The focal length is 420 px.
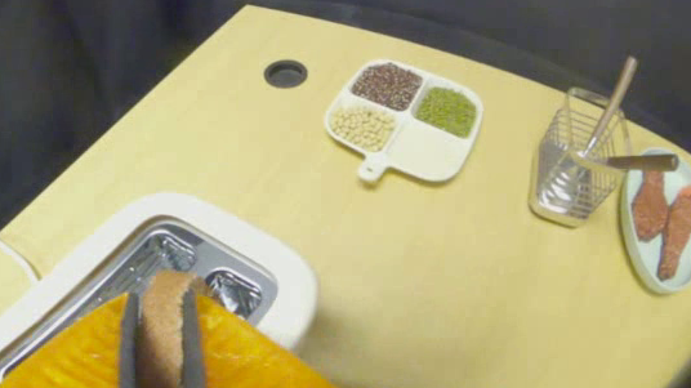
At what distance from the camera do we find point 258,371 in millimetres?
105

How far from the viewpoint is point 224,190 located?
41.9 cm

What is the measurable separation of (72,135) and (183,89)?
292mm

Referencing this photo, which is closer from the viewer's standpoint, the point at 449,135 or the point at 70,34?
the point at 449,135

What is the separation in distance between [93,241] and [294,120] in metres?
0.337

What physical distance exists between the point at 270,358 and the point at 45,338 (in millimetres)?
129

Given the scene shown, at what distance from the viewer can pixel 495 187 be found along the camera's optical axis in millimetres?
446

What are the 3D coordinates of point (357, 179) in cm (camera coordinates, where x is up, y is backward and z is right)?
(1.6, -44.2, 1.3)

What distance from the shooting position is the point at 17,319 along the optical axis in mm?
153

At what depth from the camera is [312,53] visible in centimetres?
57.7

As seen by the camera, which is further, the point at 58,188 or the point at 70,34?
the point at 70,34

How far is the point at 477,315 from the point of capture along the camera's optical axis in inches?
14.26

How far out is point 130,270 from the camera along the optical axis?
0.622 feet

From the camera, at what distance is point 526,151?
47.8 centimetres

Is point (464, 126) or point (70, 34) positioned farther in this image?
point (70, 34)

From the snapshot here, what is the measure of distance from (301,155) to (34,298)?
33.2cm

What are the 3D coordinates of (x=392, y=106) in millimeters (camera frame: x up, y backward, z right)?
(111, -482, 58)
